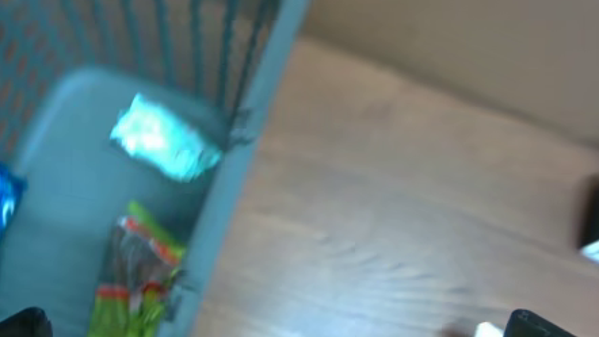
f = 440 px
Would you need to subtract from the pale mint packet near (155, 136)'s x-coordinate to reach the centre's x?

no

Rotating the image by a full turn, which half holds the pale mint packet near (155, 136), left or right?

left

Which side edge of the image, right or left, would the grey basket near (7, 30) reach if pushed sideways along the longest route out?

right

